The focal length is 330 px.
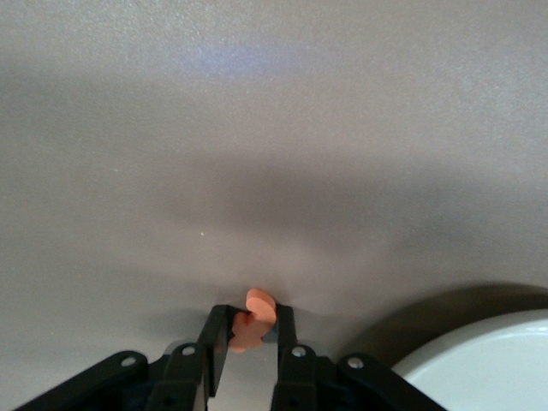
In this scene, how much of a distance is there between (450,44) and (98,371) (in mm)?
169

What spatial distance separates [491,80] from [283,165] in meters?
0.087

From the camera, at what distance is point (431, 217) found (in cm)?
14.4

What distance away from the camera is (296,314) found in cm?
15.8

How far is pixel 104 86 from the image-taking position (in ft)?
0.421

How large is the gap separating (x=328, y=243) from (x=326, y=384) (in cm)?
5.8

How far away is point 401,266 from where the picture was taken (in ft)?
0.494

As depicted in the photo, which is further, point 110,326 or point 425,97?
point 110,326

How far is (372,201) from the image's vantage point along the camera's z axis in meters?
0.142

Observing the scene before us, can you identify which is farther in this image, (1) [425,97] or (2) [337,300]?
(2) [337,300]

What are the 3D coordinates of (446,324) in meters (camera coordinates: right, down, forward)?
(0.082, 0.057, 0.159)

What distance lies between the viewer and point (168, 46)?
0.125 meters

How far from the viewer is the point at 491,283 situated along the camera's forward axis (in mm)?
153

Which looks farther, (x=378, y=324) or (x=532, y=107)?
(x=378, y=324)

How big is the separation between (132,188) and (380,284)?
0.119 m

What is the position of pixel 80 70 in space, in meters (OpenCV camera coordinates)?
(-0.076, -0.053, 0.127)

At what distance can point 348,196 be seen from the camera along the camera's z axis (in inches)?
5.57

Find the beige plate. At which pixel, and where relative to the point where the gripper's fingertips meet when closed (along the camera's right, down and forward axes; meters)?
(488, 360), offset (0.113, 0.014, -0.006)
